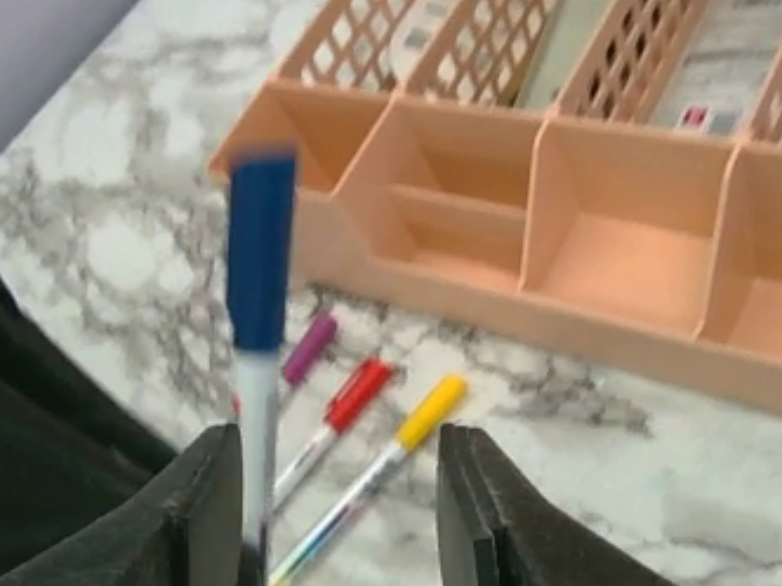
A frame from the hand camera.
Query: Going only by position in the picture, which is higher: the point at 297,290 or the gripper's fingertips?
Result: the point at 297,290
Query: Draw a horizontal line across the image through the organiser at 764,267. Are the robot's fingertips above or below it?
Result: below
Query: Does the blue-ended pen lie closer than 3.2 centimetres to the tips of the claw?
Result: no
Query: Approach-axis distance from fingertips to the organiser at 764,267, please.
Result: 19.2 centimetres
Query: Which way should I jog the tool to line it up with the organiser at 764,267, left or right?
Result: right
